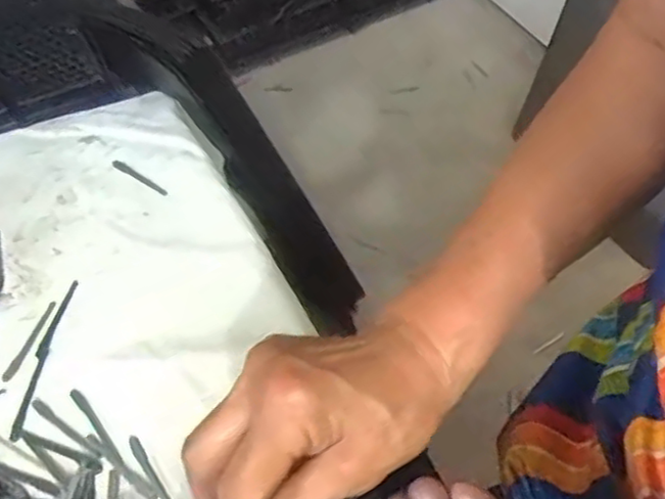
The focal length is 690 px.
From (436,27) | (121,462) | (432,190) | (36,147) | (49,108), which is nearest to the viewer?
(121,462)

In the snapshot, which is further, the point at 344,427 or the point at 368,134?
the point at 368,134

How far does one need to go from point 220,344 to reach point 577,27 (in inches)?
41.17

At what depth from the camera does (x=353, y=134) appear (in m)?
1.475

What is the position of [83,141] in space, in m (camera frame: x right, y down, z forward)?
(-0.234, -0.101, 0.650)

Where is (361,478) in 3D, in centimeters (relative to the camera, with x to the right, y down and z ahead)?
(1.2, 9.4, 28.4)

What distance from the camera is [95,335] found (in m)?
0.493

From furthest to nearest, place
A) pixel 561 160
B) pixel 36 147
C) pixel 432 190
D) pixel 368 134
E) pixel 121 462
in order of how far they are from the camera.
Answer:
pixel 368 134 → pixel 432 190 → pixel 36 147 → pixel 121 462 → pixel 561 160

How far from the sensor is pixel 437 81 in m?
1.550

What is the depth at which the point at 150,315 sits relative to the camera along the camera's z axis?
507 millimetres

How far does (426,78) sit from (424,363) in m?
1.344

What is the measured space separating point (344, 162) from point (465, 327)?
111.9 cm

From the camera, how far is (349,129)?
1.488 meters

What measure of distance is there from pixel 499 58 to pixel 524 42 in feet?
0.233

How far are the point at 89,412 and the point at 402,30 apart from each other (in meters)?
1.399

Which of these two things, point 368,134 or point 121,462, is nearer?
point 121,462

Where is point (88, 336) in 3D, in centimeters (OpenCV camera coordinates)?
(-17.4, 6.2, 49.4)

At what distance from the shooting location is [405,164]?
1.388 meters

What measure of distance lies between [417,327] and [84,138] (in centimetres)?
45.4

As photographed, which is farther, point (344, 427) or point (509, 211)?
point (509, 211)

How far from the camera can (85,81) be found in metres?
0.789

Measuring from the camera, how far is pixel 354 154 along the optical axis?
1.430 meters

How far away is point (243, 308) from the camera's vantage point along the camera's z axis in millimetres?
508
